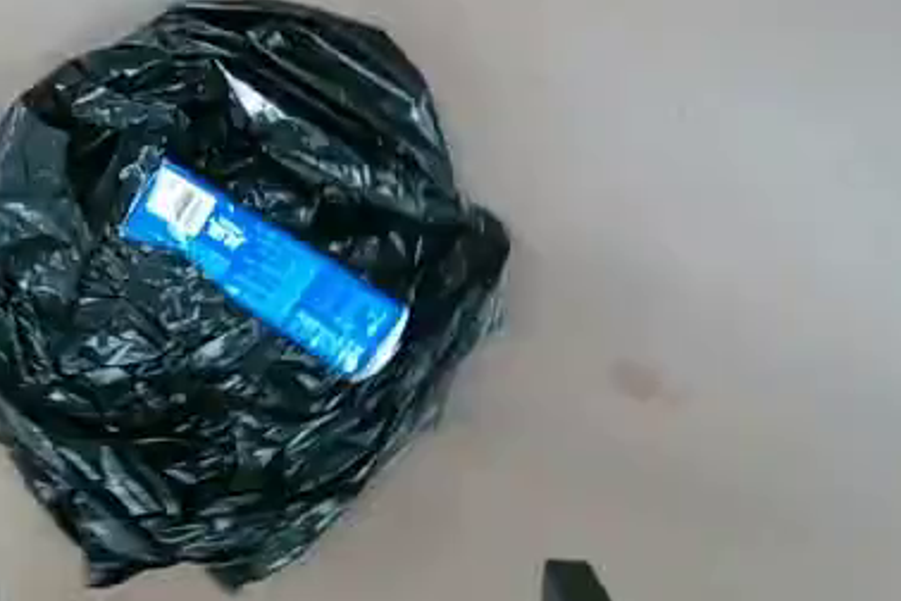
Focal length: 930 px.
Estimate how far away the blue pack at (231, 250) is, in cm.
57.4
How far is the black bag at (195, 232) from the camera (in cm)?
59.1
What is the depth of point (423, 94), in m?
0.565
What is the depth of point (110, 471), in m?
0.600
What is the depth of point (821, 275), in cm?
65.1
